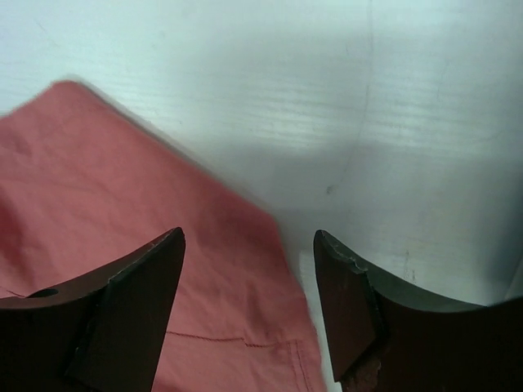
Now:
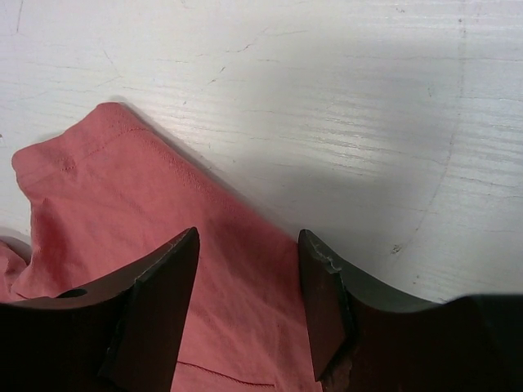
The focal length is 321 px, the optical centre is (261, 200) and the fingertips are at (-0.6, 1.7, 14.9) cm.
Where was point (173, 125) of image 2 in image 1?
[128, 100]
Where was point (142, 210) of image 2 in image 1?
[107, 188]
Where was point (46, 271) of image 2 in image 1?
[4, 257]
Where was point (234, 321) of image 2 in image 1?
[203, 286]
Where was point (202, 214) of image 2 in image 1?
[169, 190]
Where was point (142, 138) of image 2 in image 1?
[105, 118]
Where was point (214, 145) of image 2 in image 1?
[172, 121]
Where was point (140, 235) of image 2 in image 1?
[105, 214]
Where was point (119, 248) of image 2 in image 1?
[83, 228]
